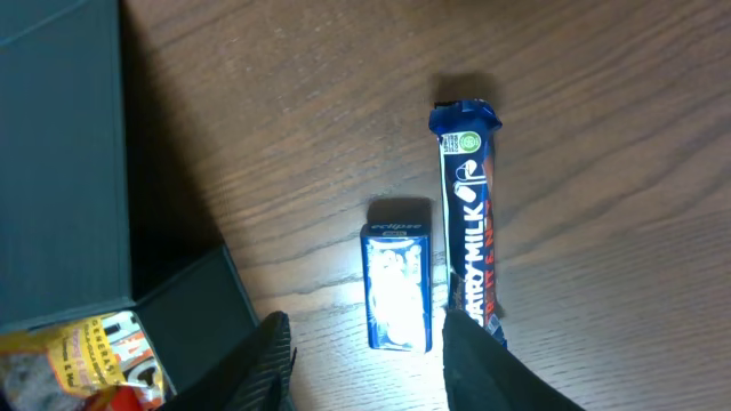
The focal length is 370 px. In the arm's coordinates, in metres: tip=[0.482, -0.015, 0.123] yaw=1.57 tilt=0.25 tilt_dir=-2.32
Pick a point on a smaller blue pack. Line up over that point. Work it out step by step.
Smaller blue pack: pixel (394, 243)
Going straight down, the gripper lands at: (403, 206)
Error right in the picture: about -0.002 m
Error up in the picture: about -0.016 m
Picture right, in the arm's axes = (cos(yaw), sin(yaw)) = (cos(1.57), sin(1.57)) = (0.001, 1.000)
Picture up, in the arm's axes = (-sin(yaw), cos(yaw)) = (-1.000, 0.001)
Move = error right * picture right + error up * picture up = -0.002 * (0.001, 1.000) + (-0.016) * (-1.000, 0.001) = (0.016, -0.002) m
Goal = tip + move = (0.482, -0.015) + (0.016, -0.002) = (0.498, -0.017) m
Length of the move = sqrt(0.016^2 + (-0.002)^2) = 0.016 m
Lined up before moving (within 0.02 m)? 0.016 < 0.02, so yes
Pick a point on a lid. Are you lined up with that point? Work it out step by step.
Lid: pixel (64, 227)
Going straight down, the gripper lands at: (403, 206)
Error right in the picture: about -0.178 m
Error up in the picture: about -0.007 m
Picture right, in the arm's axes = (cos(yaw), sin(yaw)) = (cos(1.57), sin(1.57)) = (0.001, 1.000)
Picture up, in the arm's axes = (-sin(yaw), cos(yaw)) = (-1.000, 0.001)
Move = error right * picture right + error up * picture up = -0.178 * (0.001, 1.000) + (-0.007) * (-1.000, 0.001) = (0.007, -0.178) m
Goal = tip + move = (0.482, -0.015) + (0.007, -0.178) = (0.489, -0.193) m
Length of the move = sqrt(0.007^2 + (-0.178)^2) = 0.178 m
Lined up (within 0.02 m)? 0.178 >= 0.02, so no
